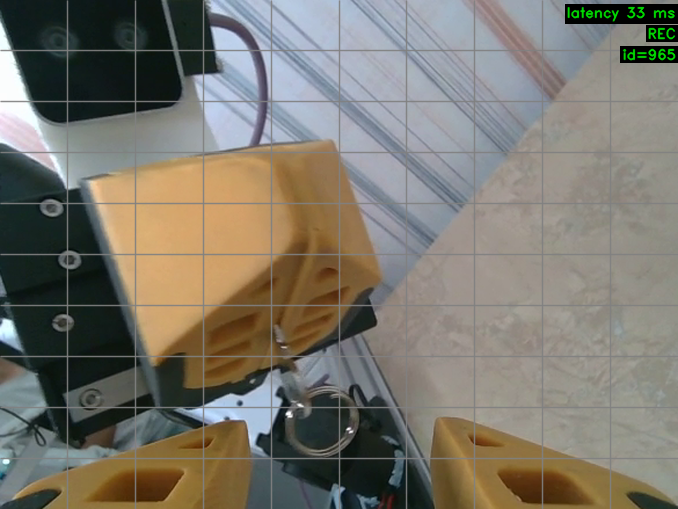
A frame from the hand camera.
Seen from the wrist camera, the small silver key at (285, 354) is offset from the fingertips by 1.3 cm left.
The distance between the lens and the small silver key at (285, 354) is 10.4 cm.
